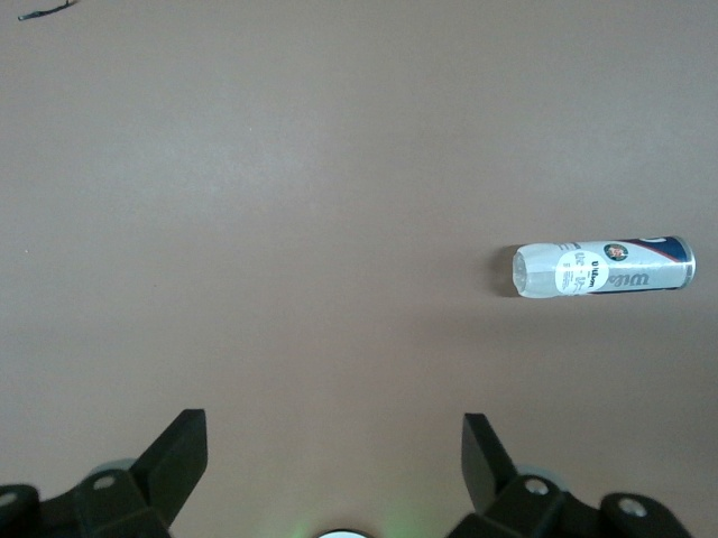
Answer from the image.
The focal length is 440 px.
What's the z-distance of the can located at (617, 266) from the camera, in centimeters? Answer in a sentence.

Seen from the camera, the can located at (617, 266) lies at a depth of 55.8 centimeters.

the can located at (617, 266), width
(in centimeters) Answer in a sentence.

To fit around the can located at (617, 266), the fingers should spread 6.8 centimeters.

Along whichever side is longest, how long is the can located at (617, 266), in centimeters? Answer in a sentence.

From one end to the other, the can located at (617, 266) is roughly 22.6 centimeters.

